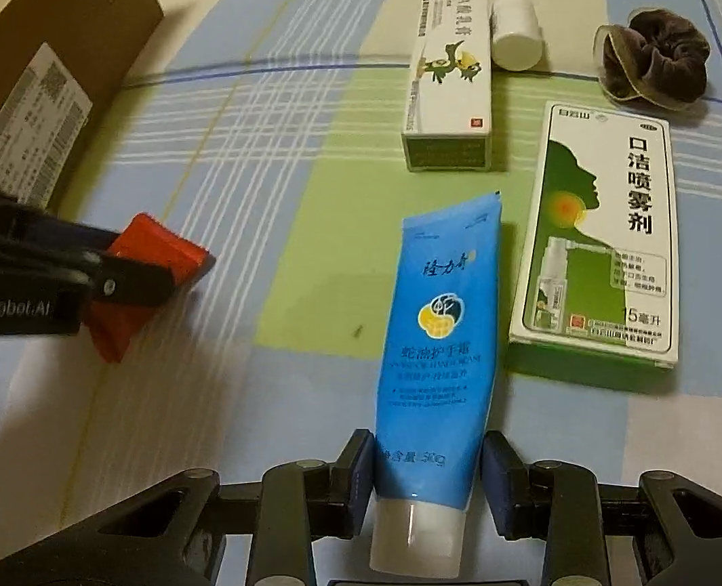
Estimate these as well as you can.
<question>Distance of the table at <266, 178> from the lens? Roughly is fine. Answer in a sentence.</question>
<answer>The table at <266, 178> sits about 24 cm away.</answer>
<question>The point at <512, 15> — depth? Roughly is fine. Tell me briefly.</question>
<answer>23 cm from the camera.</answer>
<question>How far off is the point at <417, 82> from whoever took this picture? Roughly is fine. Tell me briefly.</question>
<answer>Somewhere near 22 cm.</answer>
<question>Compute the depth of the point at <624, 9> in camera coordinates. Roughly is fine. Answer in a sentence.</question>
<answer>The depth is 26 cm.</answer>
<question>What's the distance from my viewpoint to the point at <346, 200>? Roughly is fine. Answer in a sentence.</question>
<answer>It's roughly 22 cm from the lens.</answer>
